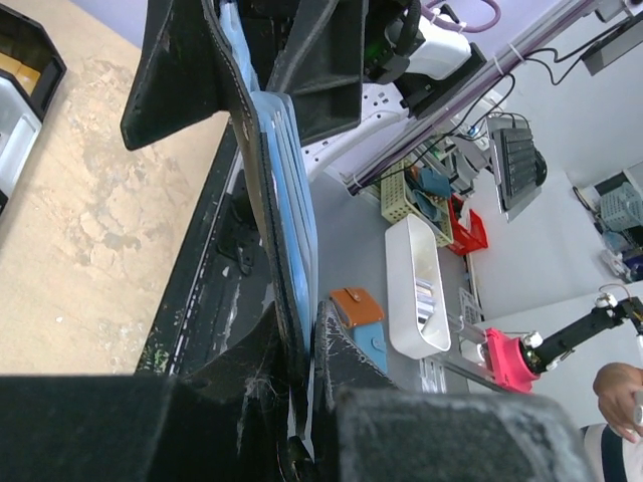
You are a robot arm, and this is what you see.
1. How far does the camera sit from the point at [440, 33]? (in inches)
Roughly 16.3 in from the viewpoint.
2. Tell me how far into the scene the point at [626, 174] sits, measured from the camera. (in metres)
It's about 2.758 m away.
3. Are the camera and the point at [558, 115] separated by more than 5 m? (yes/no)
no
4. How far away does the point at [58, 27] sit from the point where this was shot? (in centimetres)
It's 62.2 cm away.
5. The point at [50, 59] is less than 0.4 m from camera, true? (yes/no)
no
